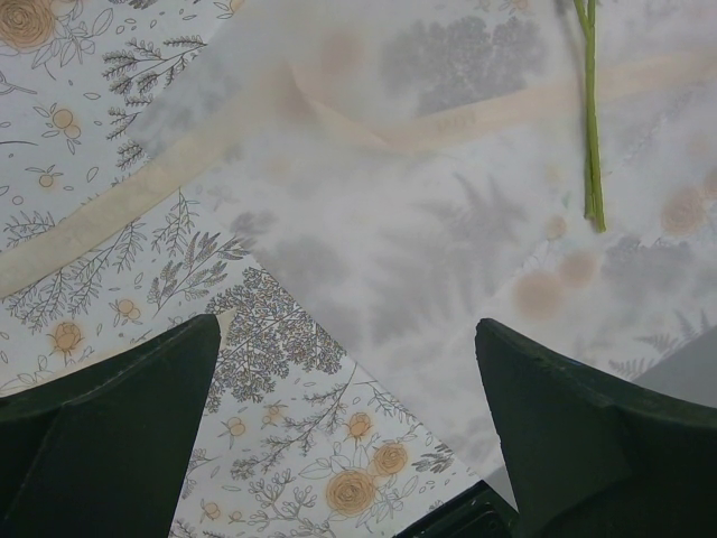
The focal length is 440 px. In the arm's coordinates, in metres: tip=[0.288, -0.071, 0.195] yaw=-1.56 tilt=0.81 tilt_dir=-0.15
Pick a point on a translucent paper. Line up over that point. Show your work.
Translucent paper: at (399, 170)
Where the gripper would land: (308, 279)
Offset right in the picture ≈ 0.067 m
Offset up in the picture ≈ 0.079 m
Picture right, in the arm's axes = (cos(yaw), sin(yaw)) = (cos(-1.56), sin(-1.56)) = (0.011, -1.000)
Picture up, in the arm's axes = (-sin(yaw), cos(yaw)) = (1.000, 0.011)
Move = offset right × picture right + offset up × picture up = 0.067 × (0.011, -1.000) + 0.079 × (1.000, 0.011) = (0.080, -0.066) m
Goal = tip + move = (0.288, -0.071) + (0.080, -0.066) = (0.368, -0.137) m
Distance to move = √(0.080² + (-0.066)²) = 0.104 m
Lined up before the move (within 0.02 m)? 0.104 ≥ 0.02, so no
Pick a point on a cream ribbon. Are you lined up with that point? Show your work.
Cream ribbon: at (43, 254)
Where the gripper would land: (308, 279)
Offset right in the picture ≈ -0.180 m
Offset up in the picture ≈ 0.018 m
Picture right, in the arm's axes = (cos(yaw), sin(yaw)) = (cos(-1.56), sin(-1.56)) = (0.011, -1.000)
Picture up, in the arm's axes = (-sin(yaw), cos(yaw)) = (1.000, 0.011)
Move = offset right × picture right + offset up × picture up = -0.180 × (0.011, -1.000) + 0.018 × (1.000, 0.011) = (0.016, 0.180) m
Goal = tip + move = (0.288, -0.071) + (0.016, 0.180) = (0.304, 0.109) m
Distance to move = √(0.016² + 0.180²) = 0.181 m
Lined up (within 0.02 m)? 0.181 ≥ 0.02, so no
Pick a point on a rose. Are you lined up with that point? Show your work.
Rose: at (350, 490)
Where the gripper would land: (308, 279)
Offset right in the picture ≈ 0.033 m
Offset up in the picture ≈ -0.169 m
Picture right, in the arm's axes = (cos(yaw), sin(yaw)) = (cos(-1.56), sin(-1.56)) = (0.011, -1.000)
Picture up, in the arm's axes = (-sin(yaw), cos(yaw)) = (1.000, 0.011)
Move = offset right × picture right + offset up × picture up = 0.033 × (0.011, -1.000) + (-0.169) × (1.000, 0.011) = (-0.169, -0.035) m
Goal = tip + move = (0.288, -0.071) + (-0.169, -0.035) = (0.119, -0.106) m
Distance to move = √((-0.169)² + (-0.035)²) = 0.173 m
Lined up (within 0.02 m)? 0.173 ≥ 0.02, so no
